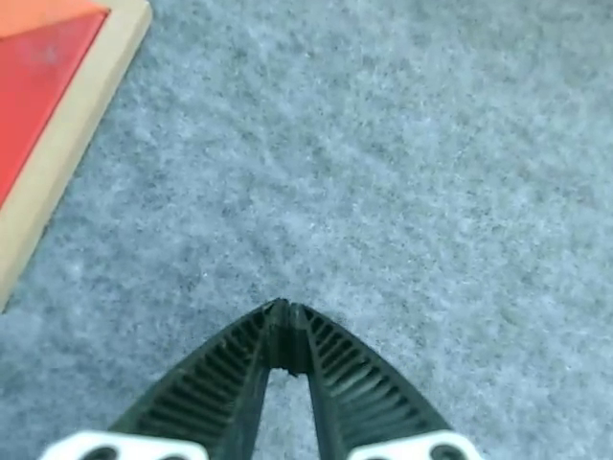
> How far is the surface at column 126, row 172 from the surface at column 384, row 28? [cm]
Roughly 11.5 centimeters
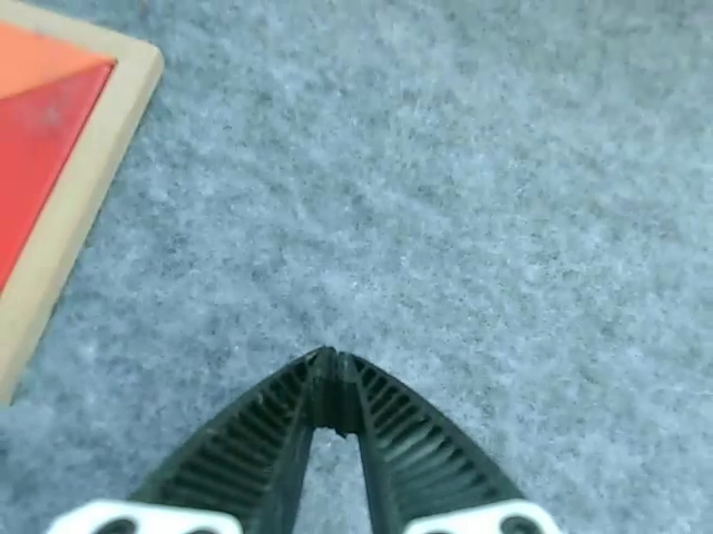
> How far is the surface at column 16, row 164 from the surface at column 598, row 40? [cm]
Roughly 20.5 centimeters
